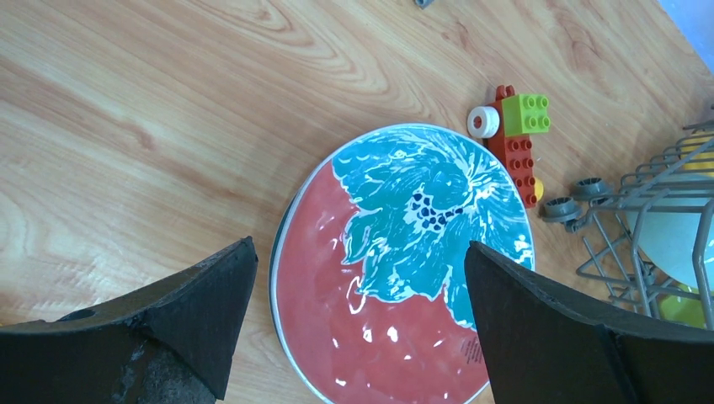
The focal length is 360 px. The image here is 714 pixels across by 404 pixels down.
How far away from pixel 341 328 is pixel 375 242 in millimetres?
64

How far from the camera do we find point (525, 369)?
9.6cm

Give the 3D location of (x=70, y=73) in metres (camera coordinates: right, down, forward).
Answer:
(-0.162, -0.073, 0.199)

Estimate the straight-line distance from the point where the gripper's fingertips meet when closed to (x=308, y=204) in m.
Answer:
0.090

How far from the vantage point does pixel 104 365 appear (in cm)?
6.1

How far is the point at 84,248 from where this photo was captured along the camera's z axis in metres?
0.201

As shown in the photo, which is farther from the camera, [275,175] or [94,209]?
[275,175]

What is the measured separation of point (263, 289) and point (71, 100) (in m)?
0.155

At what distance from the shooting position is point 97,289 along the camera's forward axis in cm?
20.4

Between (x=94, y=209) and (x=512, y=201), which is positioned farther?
(x=512, y=201)

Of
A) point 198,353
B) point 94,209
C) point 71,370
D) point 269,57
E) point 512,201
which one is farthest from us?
point 512,201

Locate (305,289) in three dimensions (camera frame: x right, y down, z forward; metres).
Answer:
(-0.038, 0.054, 0.235)

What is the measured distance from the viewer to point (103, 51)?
20.5cm

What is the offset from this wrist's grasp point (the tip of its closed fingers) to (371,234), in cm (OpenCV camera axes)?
(0.7, 0.3, 11.2)

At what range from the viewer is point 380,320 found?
263 millimetres

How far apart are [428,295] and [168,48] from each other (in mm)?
244

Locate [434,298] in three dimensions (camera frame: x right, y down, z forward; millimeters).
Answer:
(55, 72, 282)

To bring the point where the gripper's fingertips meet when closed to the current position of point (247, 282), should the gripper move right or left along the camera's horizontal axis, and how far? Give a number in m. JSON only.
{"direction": "left", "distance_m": 0.043}

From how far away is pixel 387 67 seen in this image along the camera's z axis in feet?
0.947

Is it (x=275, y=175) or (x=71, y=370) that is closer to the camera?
(x=71, y=370)

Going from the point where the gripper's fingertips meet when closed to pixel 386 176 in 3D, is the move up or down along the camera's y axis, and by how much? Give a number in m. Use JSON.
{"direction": "up", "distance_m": 0.038}

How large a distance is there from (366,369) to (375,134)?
0.535 ft

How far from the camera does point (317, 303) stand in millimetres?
240

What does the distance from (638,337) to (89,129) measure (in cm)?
25.4

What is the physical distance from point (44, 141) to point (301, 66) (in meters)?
0.157

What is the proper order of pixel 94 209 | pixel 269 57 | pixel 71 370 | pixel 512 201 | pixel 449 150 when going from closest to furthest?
1. pixel 71 370
2. pixel 94 209
3. pixel 269 57
4. pixel 449 150
5. pixel 512 201

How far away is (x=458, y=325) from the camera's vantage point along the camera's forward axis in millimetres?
289
